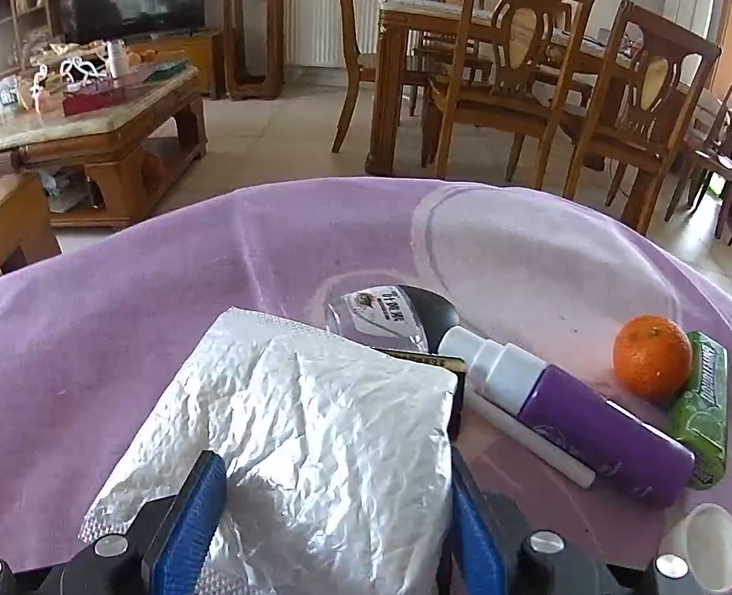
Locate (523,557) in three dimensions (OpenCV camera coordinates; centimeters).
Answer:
(3.1, 4.8, 7.0)

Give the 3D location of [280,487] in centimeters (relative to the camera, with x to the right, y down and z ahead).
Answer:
(-2.1, 4.8, 10.5)

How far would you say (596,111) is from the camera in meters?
1.397

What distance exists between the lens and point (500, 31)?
4.157 feet

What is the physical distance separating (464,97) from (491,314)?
58.91 inches

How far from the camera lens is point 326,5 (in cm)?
268.3

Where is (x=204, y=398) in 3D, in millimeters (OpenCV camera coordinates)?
(-48, 30, 125)

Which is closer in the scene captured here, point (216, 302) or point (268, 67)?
point (216, 302)

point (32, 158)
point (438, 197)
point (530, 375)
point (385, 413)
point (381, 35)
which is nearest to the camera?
point (385, 413)

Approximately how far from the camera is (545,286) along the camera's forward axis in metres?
0.219

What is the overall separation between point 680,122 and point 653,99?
17.0cm

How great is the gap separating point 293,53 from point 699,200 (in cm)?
305.4

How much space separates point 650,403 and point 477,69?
1776mm

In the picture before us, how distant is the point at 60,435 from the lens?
131mm

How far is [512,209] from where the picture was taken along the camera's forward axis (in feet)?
0.877

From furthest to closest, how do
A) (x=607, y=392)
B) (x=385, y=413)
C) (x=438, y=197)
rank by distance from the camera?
(x=438, y=197) > (x=607, y=392) > (x=385, y=413)

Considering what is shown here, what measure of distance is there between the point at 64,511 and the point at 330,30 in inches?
131.78

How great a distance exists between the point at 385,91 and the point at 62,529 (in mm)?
1868

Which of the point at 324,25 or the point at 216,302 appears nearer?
the point at 216,302

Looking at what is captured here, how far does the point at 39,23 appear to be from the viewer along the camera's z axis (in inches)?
92.58

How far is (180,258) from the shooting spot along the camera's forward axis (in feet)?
0.680

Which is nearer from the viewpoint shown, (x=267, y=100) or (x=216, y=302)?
(x=216, y=302)

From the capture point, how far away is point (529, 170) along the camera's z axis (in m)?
2.200
